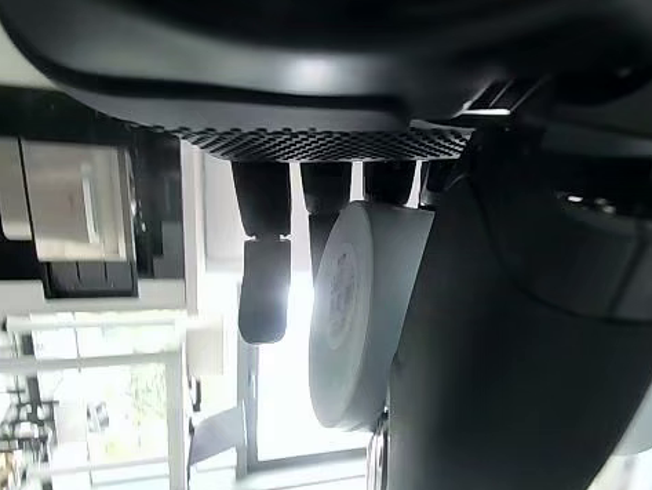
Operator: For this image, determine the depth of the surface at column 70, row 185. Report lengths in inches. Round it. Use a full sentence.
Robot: The z-distance from the camera to the surface at column 70, row 185 is 44 inches.
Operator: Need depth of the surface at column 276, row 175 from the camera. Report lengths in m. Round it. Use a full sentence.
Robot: The surface at column 276, row 175 sits 0.15 metres from the camera.
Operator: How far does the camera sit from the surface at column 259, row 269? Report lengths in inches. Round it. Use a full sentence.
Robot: Measured from the camera, the surface at column 259, row 269 is 6 inches away.
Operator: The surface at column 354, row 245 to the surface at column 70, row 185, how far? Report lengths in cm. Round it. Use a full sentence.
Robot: The surface at column 354, row 245 and the surface at column 70, row 185 sit about 120 centimetres from each other.
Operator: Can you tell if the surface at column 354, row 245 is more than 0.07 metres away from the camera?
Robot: yes
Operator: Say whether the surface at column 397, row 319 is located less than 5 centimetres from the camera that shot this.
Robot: no
